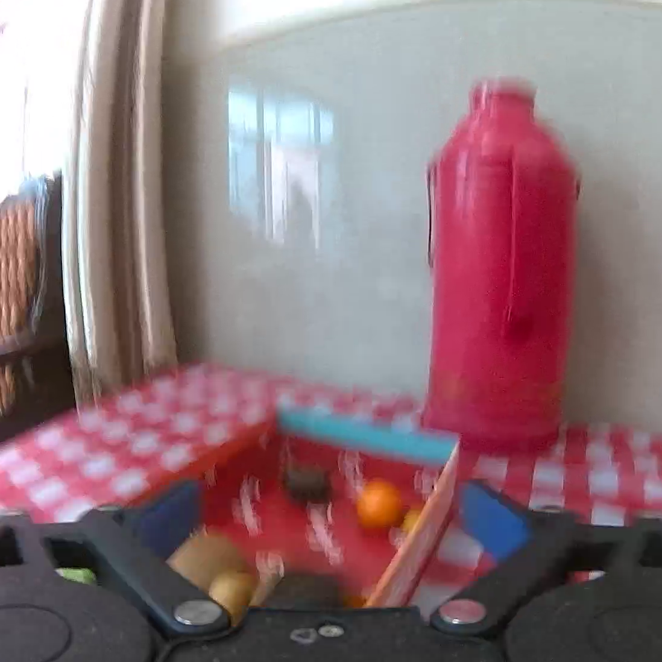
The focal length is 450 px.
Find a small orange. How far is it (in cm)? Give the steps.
Location: (378, 503)
Opposite edges: (379, 479), (379, 528)
Span in the image = 528 - 479 = 49 px
Actual span ≈ 3.6 cm
Depth = focal length * actual span / span in the image = 450 * 3.6 / 49 = 33.1 cm
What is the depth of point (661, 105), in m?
0.335
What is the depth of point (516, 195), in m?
0.294
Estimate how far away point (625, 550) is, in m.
0.069
